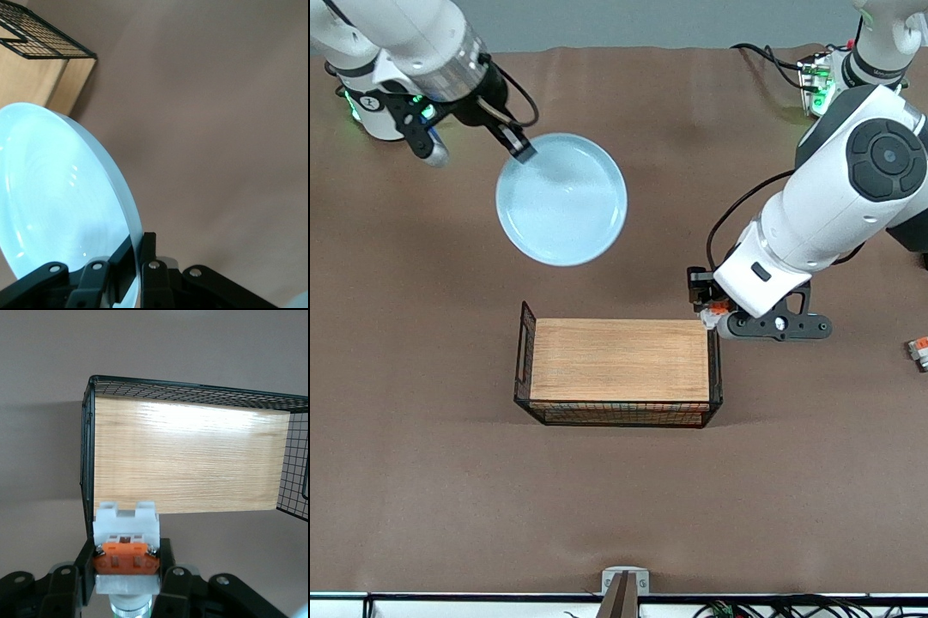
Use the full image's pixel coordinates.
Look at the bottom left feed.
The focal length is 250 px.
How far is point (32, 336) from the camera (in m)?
0.406
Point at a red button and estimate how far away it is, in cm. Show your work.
Position in the image: (126, 546)
Endpoints: (94, 557), (158, 559)
Size in the image = √((158 − 94)² + (559 − 557)²) = 64 px
Real size ≈ 3.6 cm
Distance = focal length × real size / size in the image = 250 × 3.6 / 64 = 14.1 cm
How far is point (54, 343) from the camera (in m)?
0.415
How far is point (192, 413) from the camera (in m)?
0.332
